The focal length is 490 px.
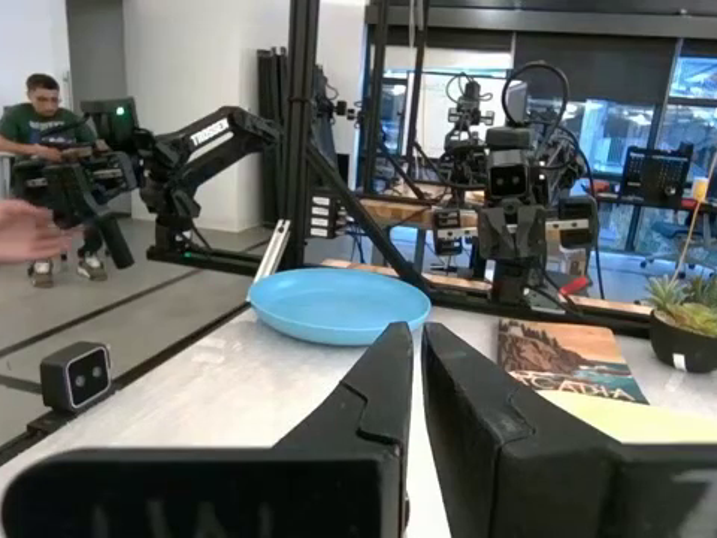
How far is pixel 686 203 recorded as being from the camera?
3609 millimetres

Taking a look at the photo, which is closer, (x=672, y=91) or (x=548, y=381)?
(x=548, y=381)

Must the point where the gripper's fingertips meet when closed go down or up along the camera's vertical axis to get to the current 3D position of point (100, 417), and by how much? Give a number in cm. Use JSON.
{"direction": "down", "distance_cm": 11.5}

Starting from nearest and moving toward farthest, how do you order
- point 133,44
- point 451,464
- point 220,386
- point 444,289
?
point 451,464 → point 220,386 → point 444,289 → point 133,44

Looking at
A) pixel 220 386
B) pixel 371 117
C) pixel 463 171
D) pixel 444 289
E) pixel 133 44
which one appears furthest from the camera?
pixel 133 44

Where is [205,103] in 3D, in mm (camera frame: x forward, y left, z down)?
(3596, 1113, -1206)

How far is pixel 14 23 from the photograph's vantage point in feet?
10.74

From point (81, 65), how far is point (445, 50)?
2.92 meters

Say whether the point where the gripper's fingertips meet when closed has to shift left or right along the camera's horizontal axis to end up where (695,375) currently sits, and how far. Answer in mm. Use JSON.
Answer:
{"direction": "right", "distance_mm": 397}

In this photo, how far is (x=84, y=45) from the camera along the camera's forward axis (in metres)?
3.63

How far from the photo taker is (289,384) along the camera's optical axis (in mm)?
509

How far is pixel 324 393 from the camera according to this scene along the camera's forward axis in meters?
0.50

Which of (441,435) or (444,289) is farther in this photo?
(444,289)

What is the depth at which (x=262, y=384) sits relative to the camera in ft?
1.67

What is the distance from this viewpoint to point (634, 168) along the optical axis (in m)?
3.65

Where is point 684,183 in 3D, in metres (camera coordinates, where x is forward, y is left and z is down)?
(3.581, -2.492, -0.656)

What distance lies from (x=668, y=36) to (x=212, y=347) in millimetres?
4652

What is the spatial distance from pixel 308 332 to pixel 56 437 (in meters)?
0.26

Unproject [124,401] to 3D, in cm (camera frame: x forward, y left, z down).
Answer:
(46.8, 22.0, 12.5)

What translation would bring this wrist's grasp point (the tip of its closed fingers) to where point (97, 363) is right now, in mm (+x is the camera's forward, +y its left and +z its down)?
(346, 253, 68)

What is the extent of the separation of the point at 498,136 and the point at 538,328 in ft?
0.88

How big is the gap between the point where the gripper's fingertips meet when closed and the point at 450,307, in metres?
0.66

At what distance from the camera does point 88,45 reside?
363.0cm

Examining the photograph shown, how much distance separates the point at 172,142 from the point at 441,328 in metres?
0.85

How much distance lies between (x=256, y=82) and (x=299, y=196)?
3.23 metres

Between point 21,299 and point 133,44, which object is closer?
point 21,299

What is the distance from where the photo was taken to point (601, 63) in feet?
13.05
